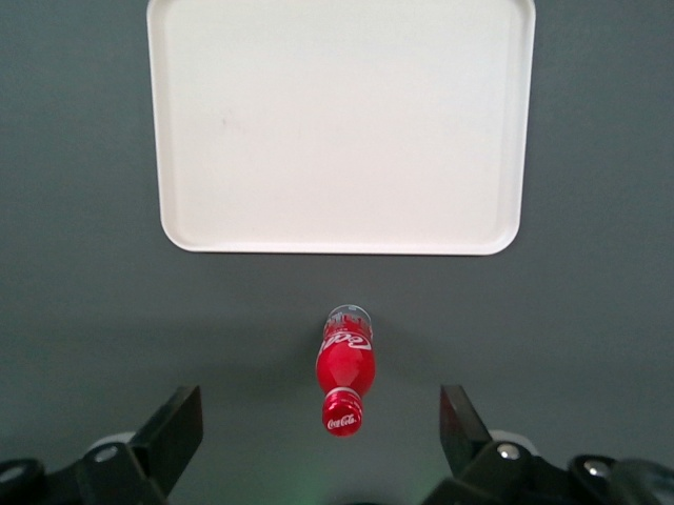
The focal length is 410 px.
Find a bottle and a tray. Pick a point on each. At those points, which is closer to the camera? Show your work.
Bottle: pixel (345, 372), depth ≈ 31.2 cm
Tray: pixel (339, 125), depth ≈ 41.5 cm
Depths: 31.2 < 41.5
Answer: bottle
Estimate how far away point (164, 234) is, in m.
0.438
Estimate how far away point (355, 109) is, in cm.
41.2
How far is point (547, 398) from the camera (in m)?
0.464
